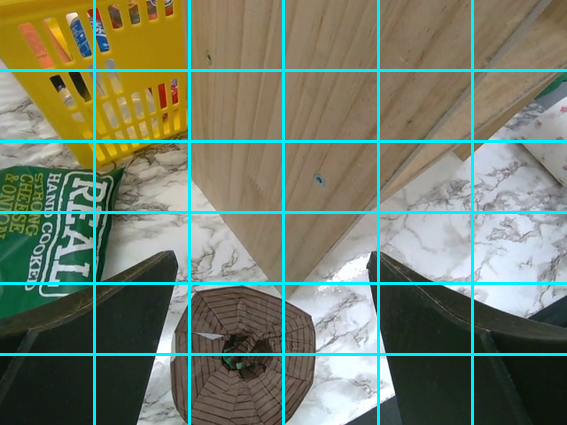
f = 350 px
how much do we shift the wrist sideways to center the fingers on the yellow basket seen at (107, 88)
left: 0.16m
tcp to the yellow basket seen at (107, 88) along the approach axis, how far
0.22m
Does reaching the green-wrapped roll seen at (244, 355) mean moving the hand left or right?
left
